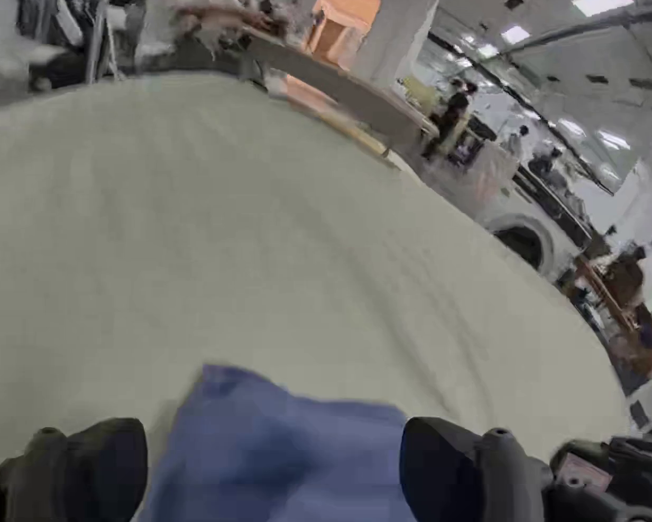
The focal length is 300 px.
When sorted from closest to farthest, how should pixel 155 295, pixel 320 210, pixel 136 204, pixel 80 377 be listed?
pixel 80 377 < pixel 155 295 < pixel 136 204 < pixel 320 210

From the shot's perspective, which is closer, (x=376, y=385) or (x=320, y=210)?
(x=376, y=385)

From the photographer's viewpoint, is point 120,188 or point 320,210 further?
point 320,210

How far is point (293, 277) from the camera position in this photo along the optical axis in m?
0.291

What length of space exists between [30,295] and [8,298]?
19mm

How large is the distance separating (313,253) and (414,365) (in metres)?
0.163

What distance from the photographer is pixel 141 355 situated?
16.2 centimetres

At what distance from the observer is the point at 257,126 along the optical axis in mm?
636

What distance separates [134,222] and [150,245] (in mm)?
35

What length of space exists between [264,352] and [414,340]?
17.3cm

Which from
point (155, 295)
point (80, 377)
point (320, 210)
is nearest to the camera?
point (80, 377)

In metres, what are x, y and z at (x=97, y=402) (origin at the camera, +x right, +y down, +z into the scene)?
(-0.130, 0.082, 0.127)

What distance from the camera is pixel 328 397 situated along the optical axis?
0.211 metres

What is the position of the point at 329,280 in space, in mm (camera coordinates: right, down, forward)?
(4, 20, 316)

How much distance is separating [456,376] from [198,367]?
0.267 m

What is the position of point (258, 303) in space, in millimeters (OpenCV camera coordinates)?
(-56, 36, 246)

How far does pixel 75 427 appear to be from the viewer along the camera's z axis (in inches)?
4.28

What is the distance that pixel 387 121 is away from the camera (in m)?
0.959

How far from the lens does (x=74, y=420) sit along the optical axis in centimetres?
11.1

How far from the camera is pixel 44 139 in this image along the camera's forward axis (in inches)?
10.40

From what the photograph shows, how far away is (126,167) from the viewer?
0.296 meters

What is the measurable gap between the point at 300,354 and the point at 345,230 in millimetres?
232

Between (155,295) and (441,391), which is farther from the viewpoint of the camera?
(441,391)
